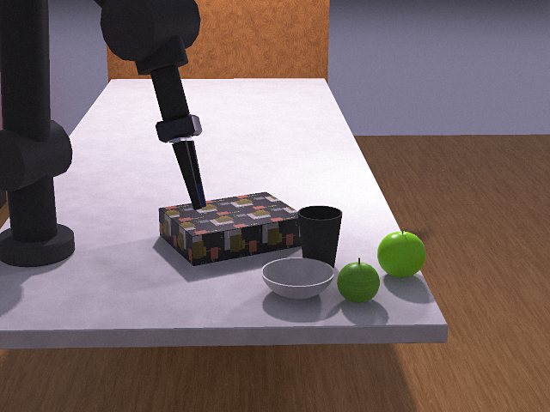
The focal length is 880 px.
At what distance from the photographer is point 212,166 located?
6.710 ft

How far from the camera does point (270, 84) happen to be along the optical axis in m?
3.000

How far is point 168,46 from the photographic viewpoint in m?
1.263

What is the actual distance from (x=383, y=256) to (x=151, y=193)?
0.629 meters

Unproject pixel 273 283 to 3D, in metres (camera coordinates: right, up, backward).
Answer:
(-0.002, -0.118, -1.329)

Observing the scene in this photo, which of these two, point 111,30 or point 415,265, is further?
point 415,265

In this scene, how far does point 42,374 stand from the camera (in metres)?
2.927

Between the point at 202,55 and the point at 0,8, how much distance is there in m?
1.729

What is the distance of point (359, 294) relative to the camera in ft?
4.318

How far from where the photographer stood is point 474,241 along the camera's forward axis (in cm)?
410.9

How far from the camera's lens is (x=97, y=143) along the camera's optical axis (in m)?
2.242

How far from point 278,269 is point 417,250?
0.225 meters

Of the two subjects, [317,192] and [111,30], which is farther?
[317,192]

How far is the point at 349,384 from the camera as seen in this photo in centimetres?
287.1

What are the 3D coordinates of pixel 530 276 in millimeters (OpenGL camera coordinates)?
(1082, -300, -3719)

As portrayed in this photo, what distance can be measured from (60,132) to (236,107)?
1208mm

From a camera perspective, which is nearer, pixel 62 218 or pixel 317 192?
pixel 62 218
